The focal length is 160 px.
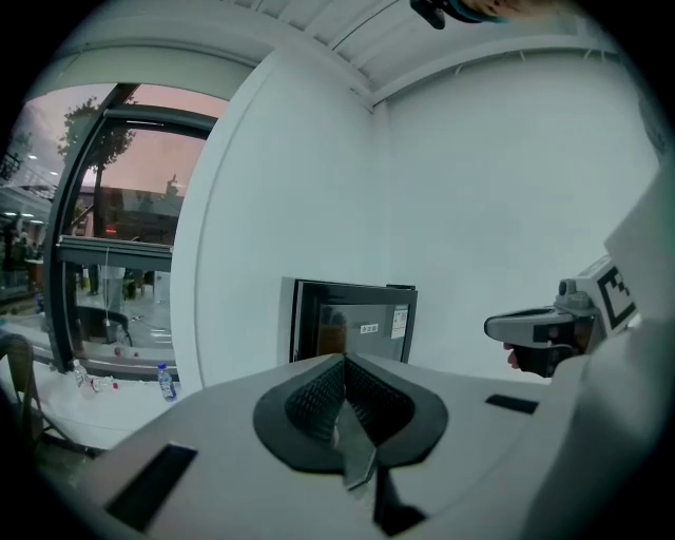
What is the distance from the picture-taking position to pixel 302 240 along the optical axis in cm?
73.8

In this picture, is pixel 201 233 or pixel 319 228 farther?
pixel 319 228

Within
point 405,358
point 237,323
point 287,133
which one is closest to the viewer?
point 405,358

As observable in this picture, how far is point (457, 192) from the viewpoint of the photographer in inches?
27.65

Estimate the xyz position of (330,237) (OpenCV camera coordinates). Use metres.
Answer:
(-0.047, -0.181, 0.838)

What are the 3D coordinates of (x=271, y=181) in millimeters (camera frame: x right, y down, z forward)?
(-306, -405, 631)

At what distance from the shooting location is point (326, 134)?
0.790 m

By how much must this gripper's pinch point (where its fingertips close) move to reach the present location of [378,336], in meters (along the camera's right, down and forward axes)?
(0.097, 0.125, 0.298)

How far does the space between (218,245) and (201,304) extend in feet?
0.772

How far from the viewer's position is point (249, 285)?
59.7 cm

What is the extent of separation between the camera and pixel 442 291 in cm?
73.9

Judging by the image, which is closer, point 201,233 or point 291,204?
point 201,233

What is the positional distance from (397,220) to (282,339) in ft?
3.015

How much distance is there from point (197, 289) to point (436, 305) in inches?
42.42

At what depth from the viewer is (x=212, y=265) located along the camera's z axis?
0.511 metres

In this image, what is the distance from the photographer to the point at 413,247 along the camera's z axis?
85.8 centimetres

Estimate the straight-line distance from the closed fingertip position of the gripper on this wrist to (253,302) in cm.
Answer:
62.0

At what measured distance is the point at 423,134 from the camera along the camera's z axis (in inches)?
32.19

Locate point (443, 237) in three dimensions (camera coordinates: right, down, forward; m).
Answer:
(0.555, -0.180, 0.754)

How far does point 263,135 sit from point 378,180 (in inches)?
30.49

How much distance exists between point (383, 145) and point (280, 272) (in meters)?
1.189

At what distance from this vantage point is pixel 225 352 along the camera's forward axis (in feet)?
1.737

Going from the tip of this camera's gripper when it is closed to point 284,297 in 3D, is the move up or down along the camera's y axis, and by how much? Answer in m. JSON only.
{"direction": "down", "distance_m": 0.066}

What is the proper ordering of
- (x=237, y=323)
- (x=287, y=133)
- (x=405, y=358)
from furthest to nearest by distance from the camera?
(x=287, y=133)
(x=237, y=323)
(x=405, y=358)

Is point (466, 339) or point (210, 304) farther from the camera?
point (466, 339)

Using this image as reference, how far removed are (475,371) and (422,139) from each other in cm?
142.0

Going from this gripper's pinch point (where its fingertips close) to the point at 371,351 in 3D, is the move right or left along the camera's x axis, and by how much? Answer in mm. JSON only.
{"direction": "right", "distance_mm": 79}
